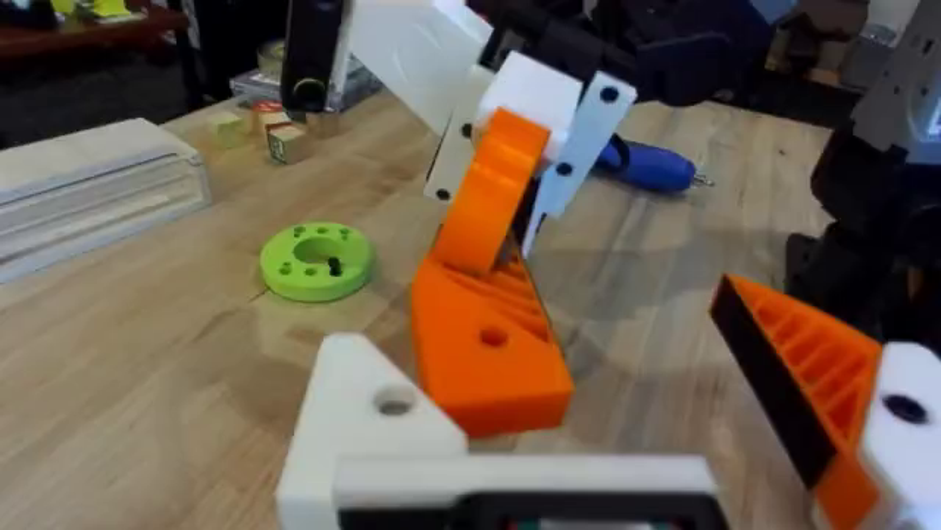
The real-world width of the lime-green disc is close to 0.086 m.
